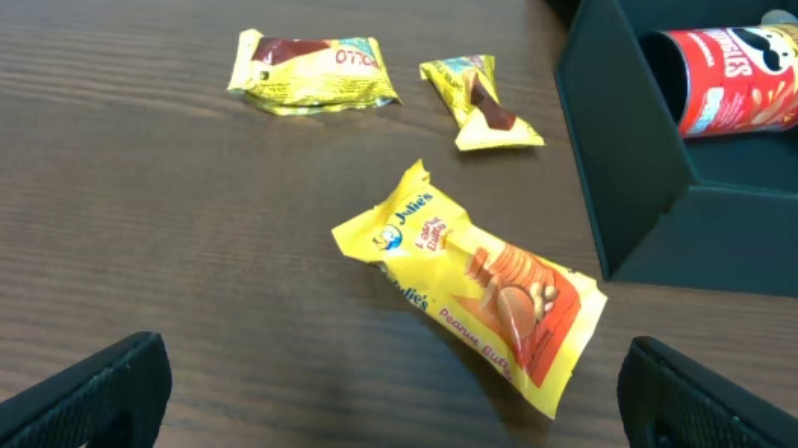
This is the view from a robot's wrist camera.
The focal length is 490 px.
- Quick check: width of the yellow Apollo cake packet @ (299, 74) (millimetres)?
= 46
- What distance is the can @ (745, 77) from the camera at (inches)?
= 10.7
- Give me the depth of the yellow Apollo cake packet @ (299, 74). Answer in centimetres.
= 29.9
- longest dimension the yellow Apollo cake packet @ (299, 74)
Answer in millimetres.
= 97
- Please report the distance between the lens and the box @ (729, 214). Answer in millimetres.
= 203
